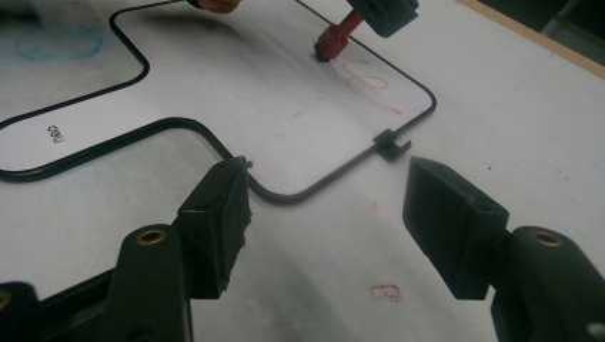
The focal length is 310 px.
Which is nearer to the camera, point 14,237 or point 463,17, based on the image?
point 14,237

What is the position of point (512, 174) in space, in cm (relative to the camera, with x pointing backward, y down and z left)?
(-20.1, 0.2, -13.8)

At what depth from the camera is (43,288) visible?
11.7 centimetres

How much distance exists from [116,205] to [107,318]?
0.107m

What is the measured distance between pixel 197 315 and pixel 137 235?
66mm

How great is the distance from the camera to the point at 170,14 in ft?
0.783

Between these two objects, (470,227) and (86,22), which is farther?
(86,22)

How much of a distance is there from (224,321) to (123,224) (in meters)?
0.063

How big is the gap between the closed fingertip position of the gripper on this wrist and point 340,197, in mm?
56

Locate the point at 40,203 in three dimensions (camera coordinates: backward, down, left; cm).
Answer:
(-13.6, 1.4, 11.6)

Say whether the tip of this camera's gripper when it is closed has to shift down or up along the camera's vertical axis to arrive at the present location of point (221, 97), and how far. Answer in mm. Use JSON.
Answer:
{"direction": "up", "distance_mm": 52}

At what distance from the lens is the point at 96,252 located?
128 millimetres

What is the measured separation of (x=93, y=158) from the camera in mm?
153

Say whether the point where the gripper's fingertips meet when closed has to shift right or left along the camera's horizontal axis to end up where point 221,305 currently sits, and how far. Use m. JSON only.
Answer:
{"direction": "left", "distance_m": 0.041}

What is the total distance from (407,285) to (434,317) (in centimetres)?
1.7

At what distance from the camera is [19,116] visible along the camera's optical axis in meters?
0.160

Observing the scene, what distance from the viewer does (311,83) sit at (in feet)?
0.708

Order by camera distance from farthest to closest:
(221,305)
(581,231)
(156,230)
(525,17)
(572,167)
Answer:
(525,17), (572,167), (581,231), (221,305), (156,230)

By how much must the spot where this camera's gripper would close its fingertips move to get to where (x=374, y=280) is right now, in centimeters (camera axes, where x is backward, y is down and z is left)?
(-2.9, 4.4, -2.4)

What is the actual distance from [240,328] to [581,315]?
106mm

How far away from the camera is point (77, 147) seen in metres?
0.152

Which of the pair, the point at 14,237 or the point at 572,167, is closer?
the point at 14,237

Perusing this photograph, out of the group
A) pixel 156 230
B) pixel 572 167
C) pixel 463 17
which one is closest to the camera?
pixel 156 230

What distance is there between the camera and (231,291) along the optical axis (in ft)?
0.420

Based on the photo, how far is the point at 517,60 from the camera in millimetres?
303

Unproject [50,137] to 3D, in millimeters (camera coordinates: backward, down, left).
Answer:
(-153, -17, 125)

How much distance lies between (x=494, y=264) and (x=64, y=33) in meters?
0.274
